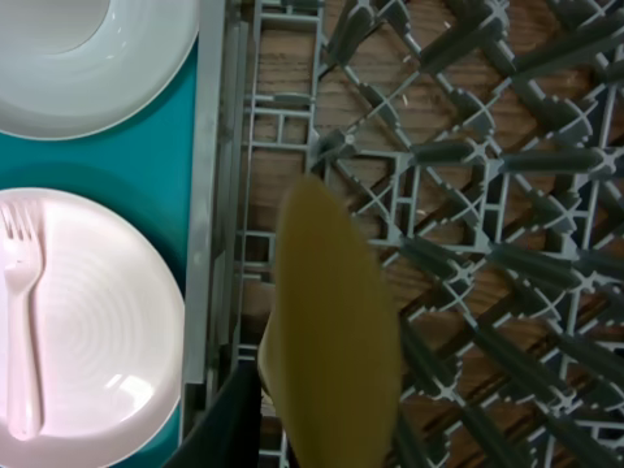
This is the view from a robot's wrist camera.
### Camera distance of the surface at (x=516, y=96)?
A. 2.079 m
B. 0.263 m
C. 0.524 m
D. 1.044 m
B

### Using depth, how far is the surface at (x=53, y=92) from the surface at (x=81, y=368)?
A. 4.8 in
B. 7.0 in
B

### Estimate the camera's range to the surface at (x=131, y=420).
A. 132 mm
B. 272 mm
B

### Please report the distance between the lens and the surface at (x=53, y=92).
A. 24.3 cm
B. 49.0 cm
A

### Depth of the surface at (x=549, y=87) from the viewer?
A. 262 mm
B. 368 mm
A

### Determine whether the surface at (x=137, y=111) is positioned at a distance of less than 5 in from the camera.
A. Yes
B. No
B

